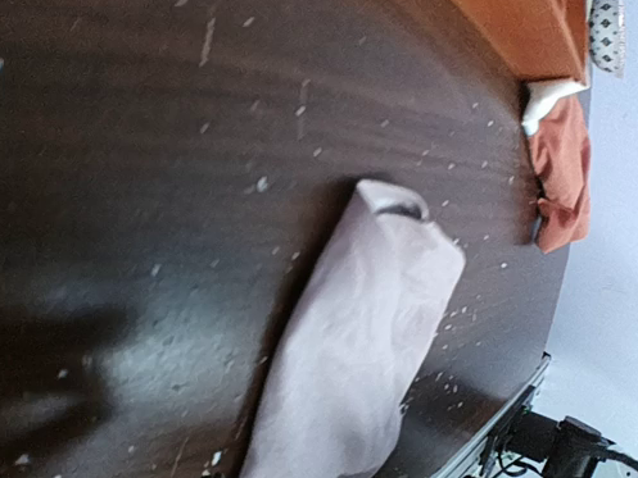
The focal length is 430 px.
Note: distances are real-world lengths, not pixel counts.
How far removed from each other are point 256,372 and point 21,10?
0.400ft

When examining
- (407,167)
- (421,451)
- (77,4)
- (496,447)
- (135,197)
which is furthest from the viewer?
(496,447)

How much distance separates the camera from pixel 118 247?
0.093 metres

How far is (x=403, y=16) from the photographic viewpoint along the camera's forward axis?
6.28 inches

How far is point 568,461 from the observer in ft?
1.356

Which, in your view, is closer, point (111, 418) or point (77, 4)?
point (77, 4)

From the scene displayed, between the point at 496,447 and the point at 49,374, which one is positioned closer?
the point at 49,374

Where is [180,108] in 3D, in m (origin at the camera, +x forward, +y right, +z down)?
(0.099, -0.033, -0.032)

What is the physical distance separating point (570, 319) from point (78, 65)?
797mm

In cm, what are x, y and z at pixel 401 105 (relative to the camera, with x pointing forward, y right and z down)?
(16.9, 3.4, -5.5)

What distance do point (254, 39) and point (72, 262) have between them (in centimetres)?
7.5

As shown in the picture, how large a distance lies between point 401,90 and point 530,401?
600 mm

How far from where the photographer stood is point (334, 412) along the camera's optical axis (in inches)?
6.12

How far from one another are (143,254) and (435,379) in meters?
0.218

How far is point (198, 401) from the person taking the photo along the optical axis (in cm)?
11.9

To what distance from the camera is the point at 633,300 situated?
0.598m

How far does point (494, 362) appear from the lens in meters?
0.373

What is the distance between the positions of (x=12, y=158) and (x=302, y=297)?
98mm

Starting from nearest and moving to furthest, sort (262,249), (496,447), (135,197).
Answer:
1. (135,197)
2. (262,249)
3. (496,447)

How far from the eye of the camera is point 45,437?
8.3 centimetres

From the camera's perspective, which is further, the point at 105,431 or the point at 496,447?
the point at 496,447

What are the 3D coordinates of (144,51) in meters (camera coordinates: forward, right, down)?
(0.088, -0.040, -0.044)

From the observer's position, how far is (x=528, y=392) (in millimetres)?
557
